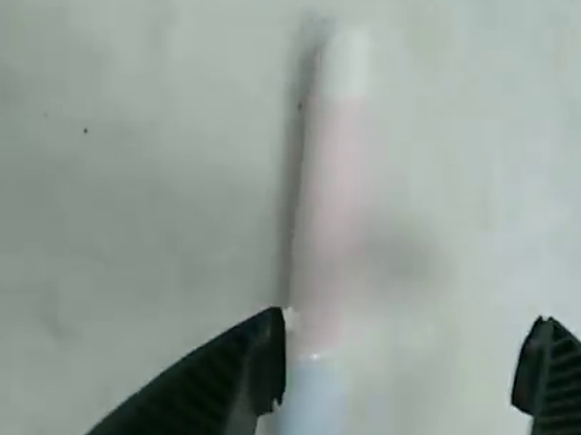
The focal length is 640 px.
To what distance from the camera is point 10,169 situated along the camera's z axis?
0.496ft

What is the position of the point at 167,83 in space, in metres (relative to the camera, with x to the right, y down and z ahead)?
(-0.027, -0.030, 0.146)

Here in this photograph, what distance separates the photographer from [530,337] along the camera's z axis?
0.381 ft

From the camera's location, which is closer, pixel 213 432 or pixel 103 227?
pixel 213 432

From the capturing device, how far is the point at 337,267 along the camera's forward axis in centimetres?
14.9

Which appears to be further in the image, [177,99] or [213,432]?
[177,99]

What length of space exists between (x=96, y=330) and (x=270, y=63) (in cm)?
7.4

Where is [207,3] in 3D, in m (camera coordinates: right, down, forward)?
(-0.018, -0.047, 0.144)

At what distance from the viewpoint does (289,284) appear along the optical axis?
0.494 feet

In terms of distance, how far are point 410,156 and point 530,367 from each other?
0.054m

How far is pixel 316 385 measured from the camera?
15.3 cm

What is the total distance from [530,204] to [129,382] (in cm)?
10.3

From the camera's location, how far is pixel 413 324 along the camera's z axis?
149 mm

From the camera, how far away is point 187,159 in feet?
0.485

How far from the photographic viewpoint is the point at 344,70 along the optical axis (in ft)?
0.459

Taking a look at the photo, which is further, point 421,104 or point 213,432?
point 421,104

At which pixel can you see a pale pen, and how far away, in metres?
[334,176], 0.147 metres

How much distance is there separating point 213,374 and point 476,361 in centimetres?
7.0
